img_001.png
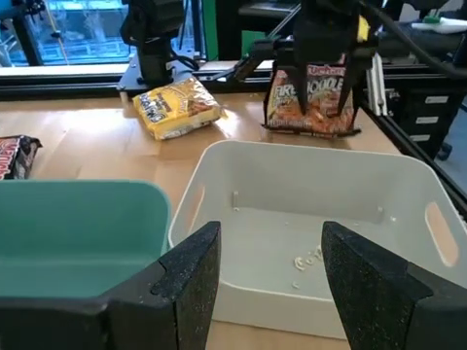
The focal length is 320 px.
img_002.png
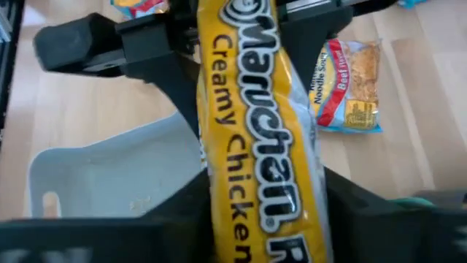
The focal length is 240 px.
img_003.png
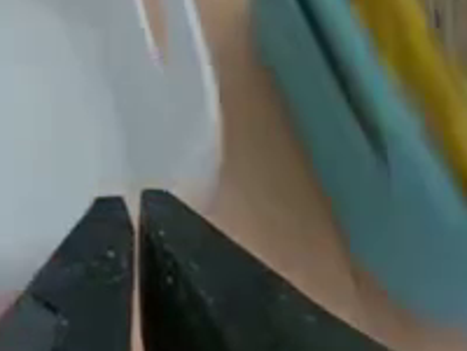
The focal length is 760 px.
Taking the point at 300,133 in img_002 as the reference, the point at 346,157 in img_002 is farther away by 22.0 cm.
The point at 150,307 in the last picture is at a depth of 9.0 cm.
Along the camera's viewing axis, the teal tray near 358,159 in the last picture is 18.4 cm out.
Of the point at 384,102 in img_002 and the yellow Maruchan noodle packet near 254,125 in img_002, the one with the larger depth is the point at 384,102 in img_002.
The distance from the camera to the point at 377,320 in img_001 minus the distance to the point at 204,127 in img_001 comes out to -41.2 cm.
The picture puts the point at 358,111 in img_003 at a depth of 17.1 cm.
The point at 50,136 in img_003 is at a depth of 20.5 cm.
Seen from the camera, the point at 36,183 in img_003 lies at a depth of 20.0 cm.
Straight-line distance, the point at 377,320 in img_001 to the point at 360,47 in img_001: 36.4 cm.
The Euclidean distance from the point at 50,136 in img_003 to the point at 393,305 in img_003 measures 9.8 cm.
